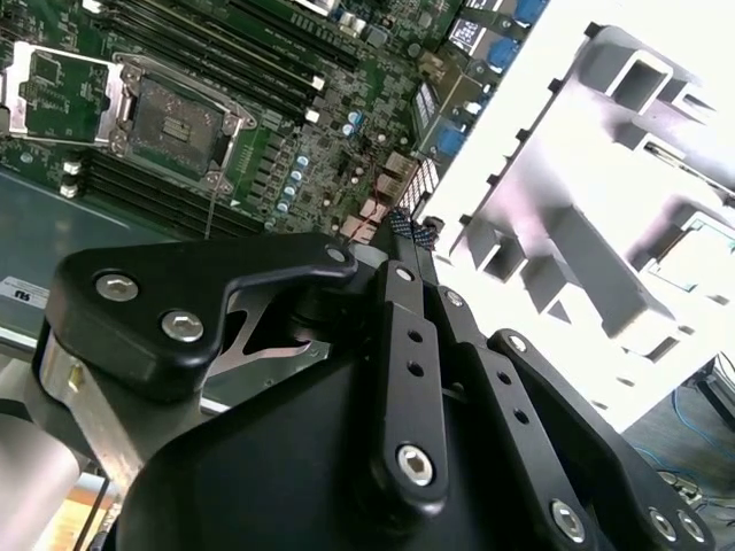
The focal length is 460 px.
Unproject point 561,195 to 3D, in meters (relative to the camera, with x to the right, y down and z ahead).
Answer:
(0.155, -0.062, 0.361)

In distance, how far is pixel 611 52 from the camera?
0.293 metres

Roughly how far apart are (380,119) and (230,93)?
10.6 cm

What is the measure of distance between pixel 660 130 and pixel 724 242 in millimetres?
111

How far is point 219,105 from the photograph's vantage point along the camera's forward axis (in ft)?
1.043

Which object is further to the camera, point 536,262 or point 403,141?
point 536,262

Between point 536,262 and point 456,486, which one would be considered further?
point 536,262

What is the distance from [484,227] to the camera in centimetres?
37.4

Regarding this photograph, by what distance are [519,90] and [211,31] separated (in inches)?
8.67

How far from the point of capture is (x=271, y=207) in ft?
1.176

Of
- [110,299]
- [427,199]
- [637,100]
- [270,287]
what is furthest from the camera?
[637,100]

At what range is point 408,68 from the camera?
11.91 inches

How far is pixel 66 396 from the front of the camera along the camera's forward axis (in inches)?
3.07

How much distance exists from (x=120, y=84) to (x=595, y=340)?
1.502ft

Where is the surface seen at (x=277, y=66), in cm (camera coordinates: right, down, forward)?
(-5.9, -13.9, 30.3)

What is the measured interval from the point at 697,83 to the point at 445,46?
185 millimetres

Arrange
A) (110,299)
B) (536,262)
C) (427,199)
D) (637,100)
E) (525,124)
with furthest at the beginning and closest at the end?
(536,262) > (525,124) > (637,100) > (427,199) > (110,299)

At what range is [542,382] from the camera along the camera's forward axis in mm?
104

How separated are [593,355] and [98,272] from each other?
1.553 feet

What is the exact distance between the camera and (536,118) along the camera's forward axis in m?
0.334

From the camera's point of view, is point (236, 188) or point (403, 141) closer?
point (403, 141)

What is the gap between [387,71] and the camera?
30.4cm

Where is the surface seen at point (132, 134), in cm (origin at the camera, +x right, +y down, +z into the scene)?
(-16.9, -10.1, 32.9)
